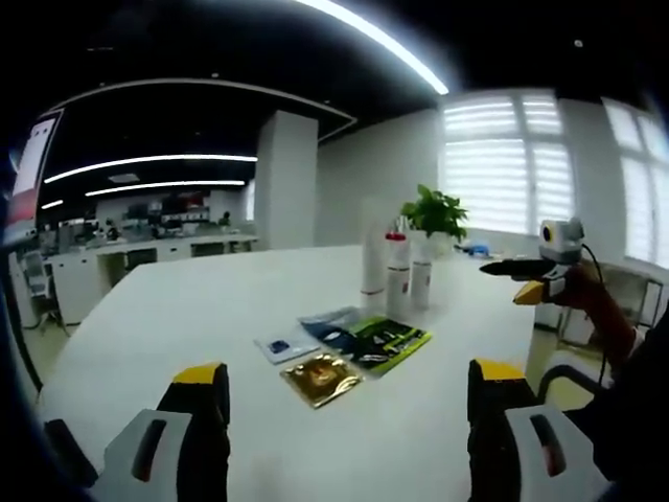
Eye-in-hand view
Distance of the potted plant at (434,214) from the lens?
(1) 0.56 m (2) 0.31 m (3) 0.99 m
3
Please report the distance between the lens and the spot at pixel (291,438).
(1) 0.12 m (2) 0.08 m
1
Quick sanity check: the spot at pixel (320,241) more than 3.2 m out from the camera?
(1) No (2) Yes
2
